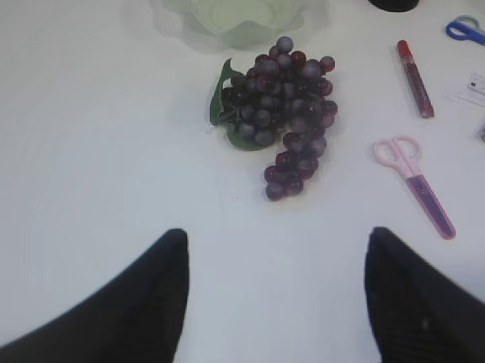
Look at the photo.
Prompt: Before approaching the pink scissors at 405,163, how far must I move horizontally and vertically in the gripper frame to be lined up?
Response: right by 13.6 centimetres; down by 9.7 centimetres

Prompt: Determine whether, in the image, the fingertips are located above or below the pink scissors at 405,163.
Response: below

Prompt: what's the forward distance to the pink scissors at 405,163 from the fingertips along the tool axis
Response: roughly 29.5 centimetres

